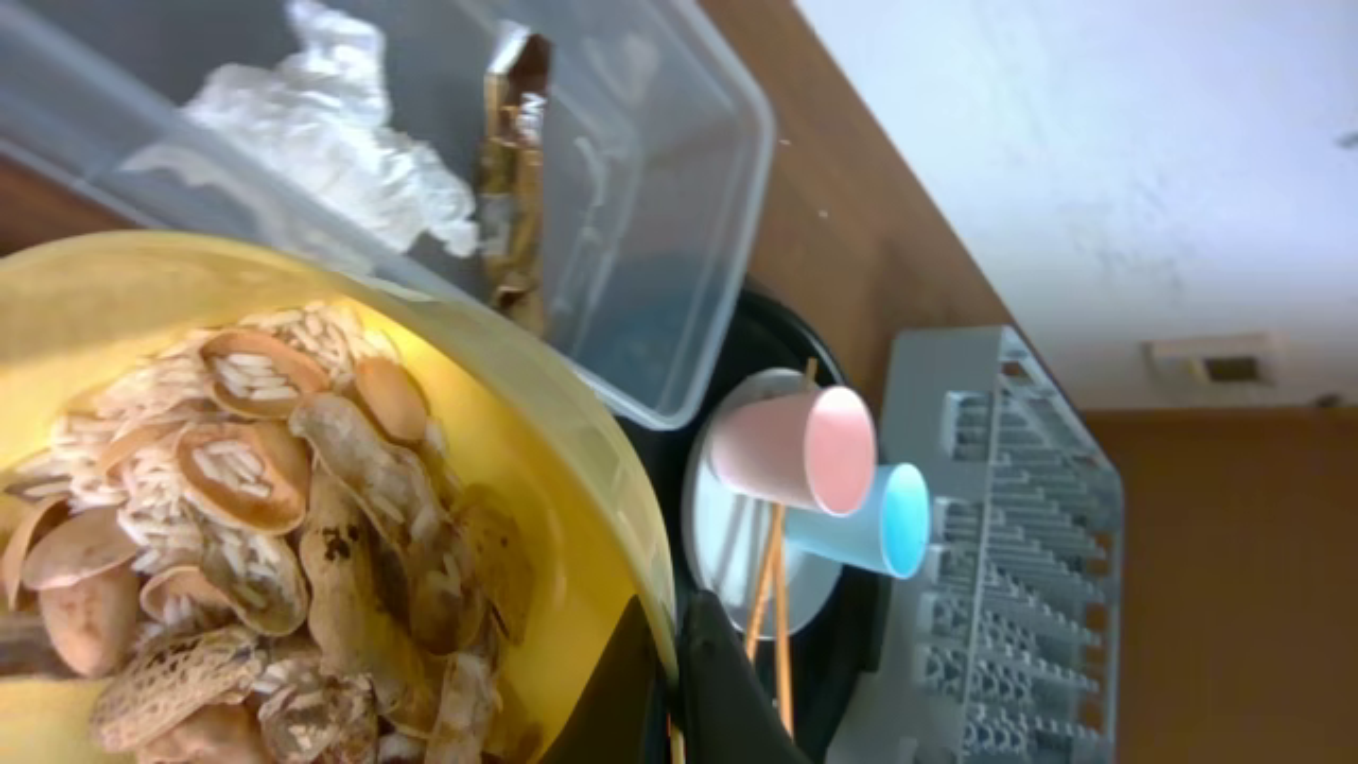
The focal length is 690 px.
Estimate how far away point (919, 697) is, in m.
0.53
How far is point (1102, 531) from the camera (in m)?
0.91
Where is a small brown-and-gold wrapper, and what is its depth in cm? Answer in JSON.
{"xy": [520, 62], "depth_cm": 31.0}
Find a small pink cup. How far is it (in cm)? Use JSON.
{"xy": [794, 442], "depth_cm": 39.3}
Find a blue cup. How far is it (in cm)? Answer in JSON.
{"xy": [875, 540], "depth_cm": 45.0}
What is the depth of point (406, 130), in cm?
31.4
